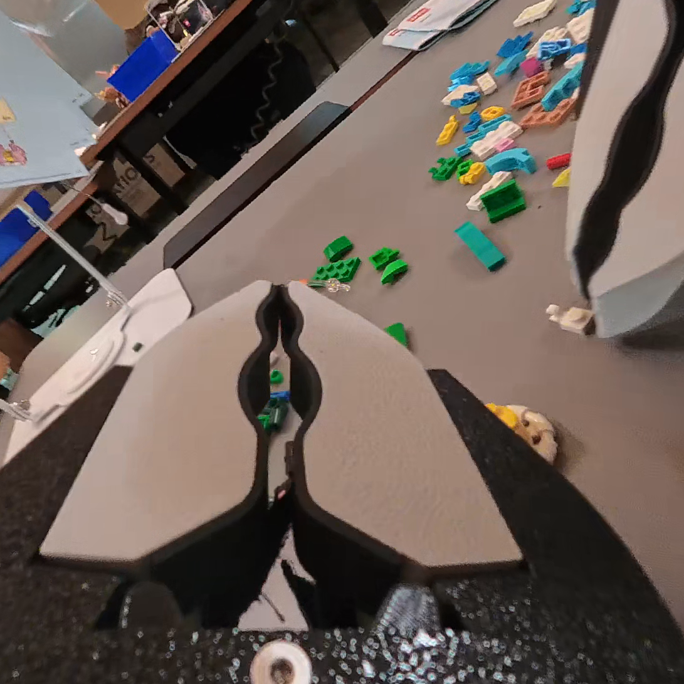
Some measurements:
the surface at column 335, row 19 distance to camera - 141.4 in.
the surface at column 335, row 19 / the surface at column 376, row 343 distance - 165.5 in.
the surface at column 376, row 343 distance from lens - 4.1 in.
